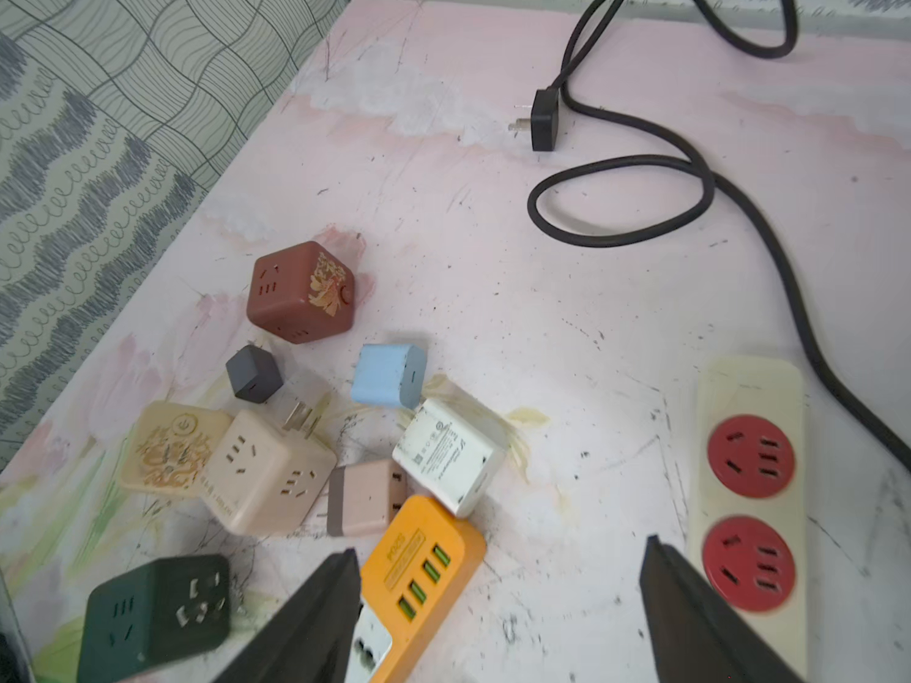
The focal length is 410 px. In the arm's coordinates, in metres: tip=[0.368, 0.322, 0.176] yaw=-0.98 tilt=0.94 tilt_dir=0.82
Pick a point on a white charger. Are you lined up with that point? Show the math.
White charger: pixel (449, 455)
Spot straight below the gripper: (581, 559)
Gap right in the image ≈ -0.073 m
Gap up in the image ≈ 0.053 m
Image right, in the arm's axes = (cos(yaw), sin(yaw)) = (cos(-0.98), sin(-0.98)) = (0.557, -0.830)
Image up, in the arm's axes = (-sin(yaw), cos(yaw)) = (0.830, 0.557)
Move = gap right × image right + gap up × image up = -0.073 × (0.557, -0.830) + 0.053 × (0.830, 0.557) = (0.003, 0.090) m
Goal = tip + move = (0.368, 0.322) + (0.003, 0.090) = (0.371, 0.412) m
Length of the move = √(0.003² + 0.090²) = 0.090 m
Lined up (within 0.02 m)? 0.090 ≥ 0.02, so no
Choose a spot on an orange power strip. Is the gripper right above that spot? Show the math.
Orange power strip: pixel (416, 582)
Spot straight below the gripper: (581, 559)
Gap right in the image ≈ -0.089 m
Gap up in the image ≈ -0.013 m
Image right, in the arm's axes = (cos(yaw), sin(yaw)) = (cos(-0.98), sin(-0.98)) = (0.557, -0.830)
Image up, in the arm's axes = (-sin(yaw), cos(yaw)) = (0.830, 0.557)
Move = gap right × image right + gap up × image up = -0.089 × (0.557, -0.830) + (-0.013) × (0.830, 0.557) = (-0.060, 0.067) m
Goal = tip + move = (0.368, 0.322) + (-0.060, 0.067) = (0.308, 0.389) m
Length of the move = √((-0.060)² + 0.067²) = 0.090 m
Lined up (within 0.02 m)? 0.090 ≥ 0.02, so no
